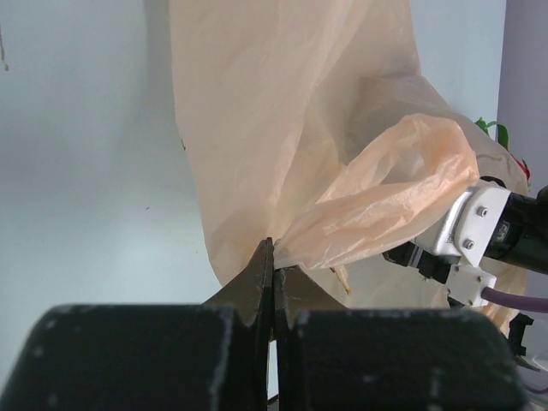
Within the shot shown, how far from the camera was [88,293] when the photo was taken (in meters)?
0.226

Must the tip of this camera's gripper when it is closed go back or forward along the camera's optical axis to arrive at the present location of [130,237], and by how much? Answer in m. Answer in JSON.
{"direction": "forward", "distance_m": 0.091}

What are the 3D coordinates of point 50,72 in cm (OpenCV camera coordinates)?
(-13.7, -8.2, 20.0)

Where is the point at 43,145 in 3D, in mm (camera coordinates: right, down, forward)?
(-142, -38, 201)

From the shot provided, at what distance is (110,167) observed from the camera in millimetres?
227

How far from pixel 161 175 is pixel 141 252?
59 mm

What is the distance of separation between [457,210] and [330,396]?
0.186 m

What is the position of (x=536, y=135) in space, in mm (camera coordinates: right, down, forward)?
(587, -164, 749)

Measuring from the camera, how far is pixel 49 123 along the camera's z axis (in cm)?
20.2

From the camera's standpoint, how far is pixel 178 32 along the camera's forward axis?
0.245 meters

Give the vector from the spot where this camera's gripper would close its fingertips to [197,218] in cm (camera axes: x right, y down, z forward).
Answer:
(-6.4, -0.9, 12.6)

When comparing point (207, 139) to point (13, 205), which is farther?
point (207, 139)

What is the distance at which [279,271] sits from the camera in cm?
11.0

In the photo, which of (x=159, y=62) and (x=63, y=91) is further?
(x=159, y=62)

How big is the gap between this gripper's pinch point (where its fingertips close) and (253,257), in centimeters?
2.6

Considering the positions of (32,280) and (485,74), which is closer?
(32,280)

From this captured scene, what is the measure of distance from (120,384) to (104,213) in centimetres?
22.3

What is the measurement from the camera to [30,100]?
19.5cm

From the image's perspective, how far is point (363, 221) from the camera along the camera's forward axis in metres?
0.123

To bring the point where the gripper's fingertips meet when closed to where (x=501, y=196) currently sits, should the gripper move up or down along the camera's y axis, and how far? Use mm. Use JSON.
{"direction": "up", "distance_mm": 24}

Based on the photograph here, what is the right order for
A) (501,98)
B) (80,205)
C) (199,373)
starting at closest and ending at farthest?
(199,373), (80,205), (501,98)

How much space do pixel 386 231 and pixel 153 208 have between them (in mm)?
183

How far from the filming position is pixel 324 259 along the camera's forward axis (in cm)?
12.0

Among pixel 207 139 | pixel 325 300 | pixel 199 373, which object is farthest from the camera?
pixel 207 139

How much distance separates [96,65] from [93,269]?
0.443 ft

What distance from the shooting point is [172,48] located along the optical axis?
0.804 feet

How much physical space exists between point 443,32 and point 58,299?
614 mm
